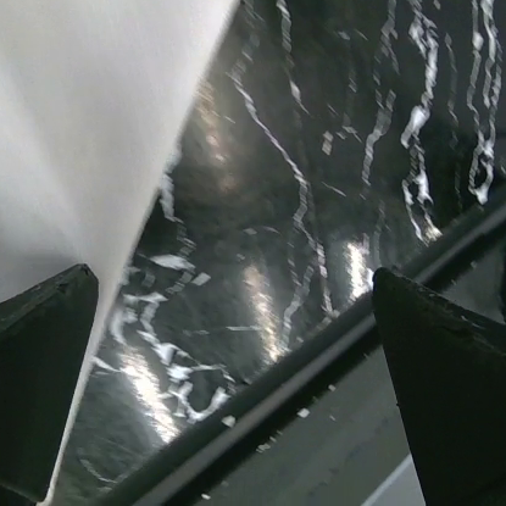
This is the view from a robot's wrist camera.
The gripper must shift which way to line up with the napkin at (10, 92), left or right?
left
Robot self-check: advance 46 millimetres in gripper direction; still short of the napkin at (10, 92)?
no
